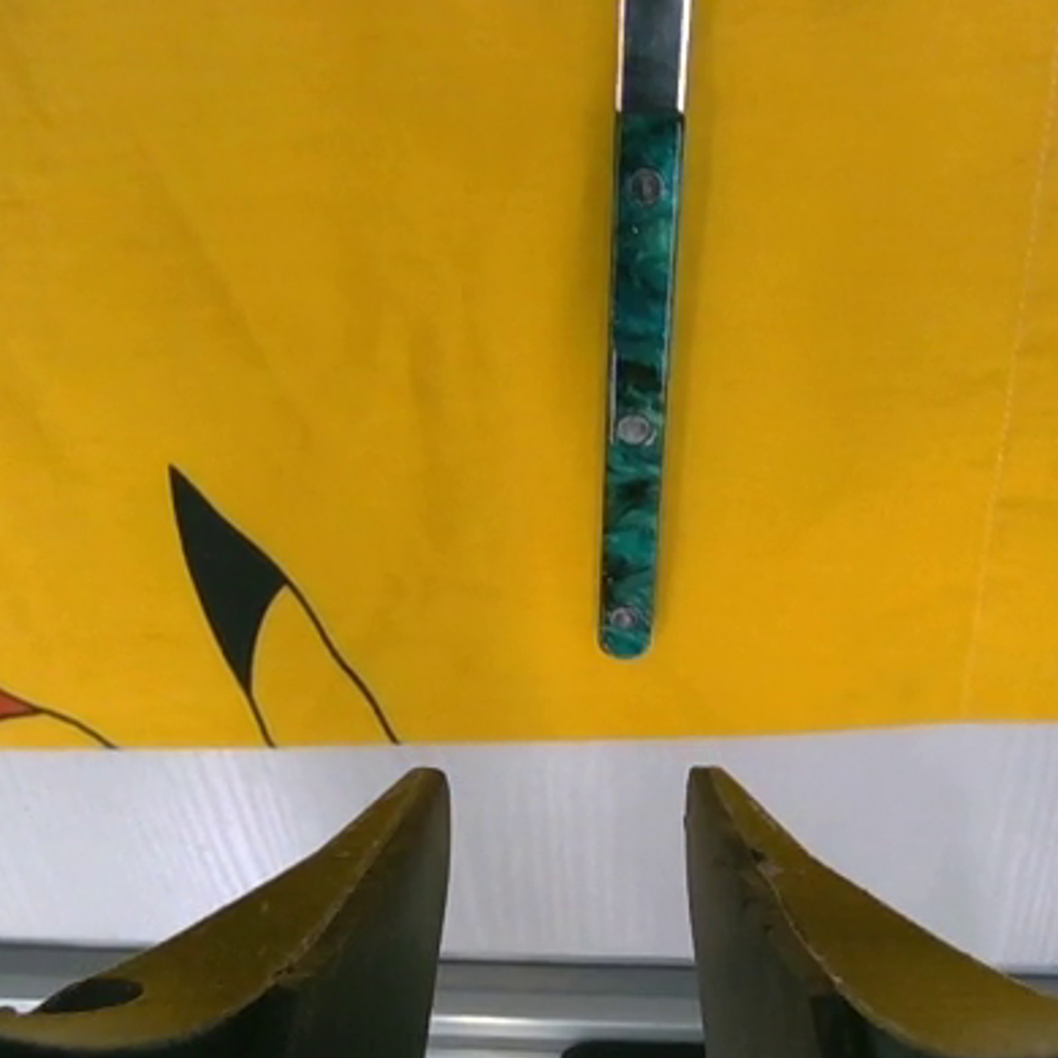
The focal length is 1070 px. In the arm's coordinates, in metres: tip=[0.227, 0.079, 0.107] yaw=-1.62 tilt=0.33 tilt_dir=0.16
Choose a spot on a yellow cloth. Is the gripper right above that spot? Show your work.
Yellow cloth: at (77, 234)
Where the gripper would land: (599, 512)
Gap right in the picture ≈ -0.101 m
Gap up in the picture ≈ 0.054 m
Picture right, in the arm's axes = (cos(yaw), sin(yaw)) = (cos(-1.62), sin(-1.62)) = (-0.049, -0.999)
Picture up, in the arm's axes = (-sin(yaw), cos(yaw)) = (0.999, -0.049)
Move = gap right * picture right + gap up * picture up = -0.101 * (-0.049, -0.999) + 0.054 * (0.999, -0.049) = (0.059, 0.098) m
Goal = tip + move = (0.227, 0.079) + (0.059, 0.098) = (0.286, 0.177) m
Distance to move = sqrt(0.059^2 + 0.098^2) = 0.114 m
Lined up (within 0.02 m)? 0.114 >= 0.02, so no
